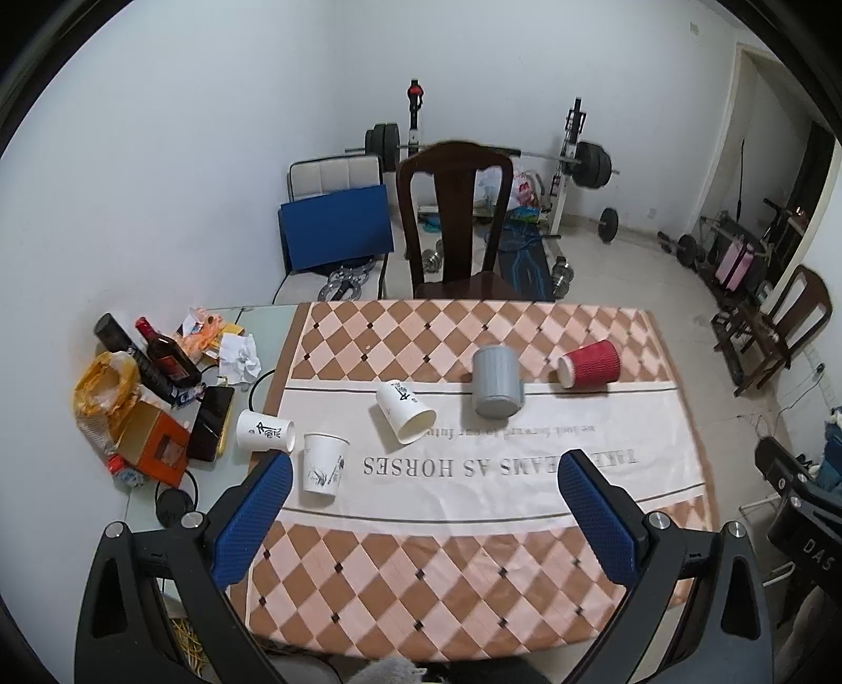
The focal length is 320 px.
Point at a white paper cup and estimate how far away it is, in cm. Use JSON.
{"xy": [410, 416], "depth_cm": 46.9}
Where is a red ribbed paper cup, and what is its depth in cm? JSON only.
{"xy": [594, 364], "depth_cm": 52.3}
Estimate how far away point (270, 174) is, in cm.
97.6
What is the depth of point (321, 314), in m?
0.69
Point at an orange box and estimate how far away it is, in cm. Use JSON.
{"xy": [153, 442], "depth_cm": 38.8}
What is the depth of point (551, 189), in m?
1.93
